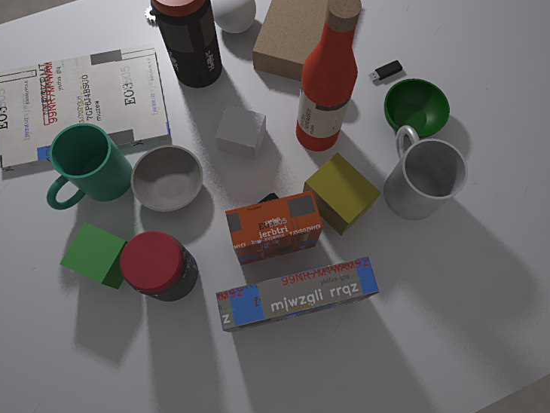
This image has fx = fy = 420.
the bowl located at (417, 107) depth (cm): 59.3
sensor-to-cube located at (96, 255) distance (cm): 47.3
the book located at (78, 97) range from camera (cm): 58.6
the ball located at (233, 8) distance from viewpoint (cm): 57.9
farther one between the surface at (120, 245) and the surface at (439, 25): surface at (439, 25)
